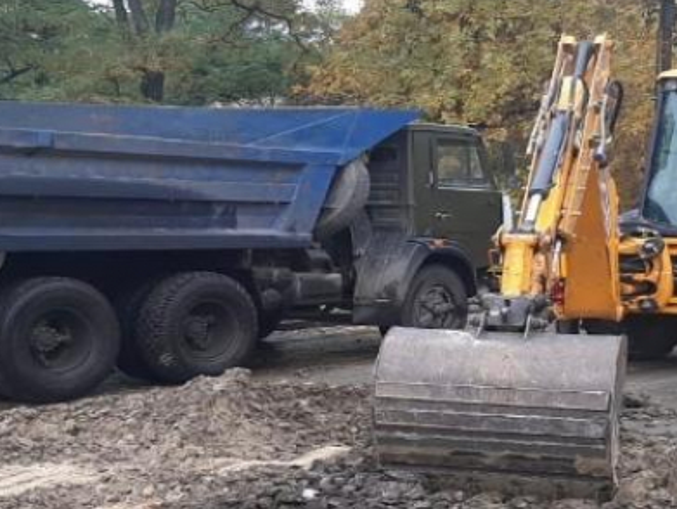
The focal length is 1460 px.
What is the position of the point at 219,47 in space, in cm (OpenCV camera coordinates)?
(-260, -448, 3217)

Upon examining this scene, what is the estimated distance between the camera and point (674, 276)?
41.1ft

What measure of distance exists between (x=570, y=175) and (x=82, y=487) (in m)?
3.60

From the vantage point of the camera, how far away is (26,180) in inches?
443

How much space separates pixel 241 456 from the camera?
8276 mm

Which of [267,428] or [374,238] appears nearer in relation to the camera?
[267,428]

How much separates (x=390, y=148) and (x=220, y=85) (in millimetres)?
17990

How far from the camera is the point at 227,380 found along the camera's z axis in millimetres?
9498

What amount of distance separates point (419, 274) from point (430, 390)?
22.5 ft

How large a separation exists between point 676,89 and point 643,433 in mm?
4806

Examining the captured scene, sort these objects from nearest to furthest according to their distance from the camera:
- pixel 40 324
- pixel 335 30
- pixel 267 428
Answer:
pixel 267 428, pixel 40 324, pixel 335 30

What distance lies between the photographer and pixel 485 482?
717cm

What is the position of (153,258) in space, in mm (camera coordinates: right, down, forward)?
(-1594, 40, 12610)

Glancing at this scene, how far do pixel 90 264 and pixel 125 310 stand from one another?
49 cm

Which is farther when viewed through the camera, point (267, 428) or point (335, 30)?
point (335, 30)

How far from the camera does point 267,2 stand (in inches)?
1294

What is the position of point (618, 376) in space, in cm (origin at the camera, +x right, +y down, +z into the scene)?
(138, 60, 716)

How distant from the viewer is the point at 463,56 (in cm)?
2617

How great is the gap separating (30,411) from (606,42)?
4440 millimetres

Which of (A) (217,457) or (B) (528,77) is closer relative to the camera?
(A) (217,457)

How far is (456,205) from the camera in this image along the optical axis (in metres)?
14.6

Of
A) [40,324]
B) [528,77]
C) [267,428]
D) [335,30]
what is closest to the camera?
[267,428]

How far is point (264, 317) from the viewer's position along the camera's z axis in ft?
44.8
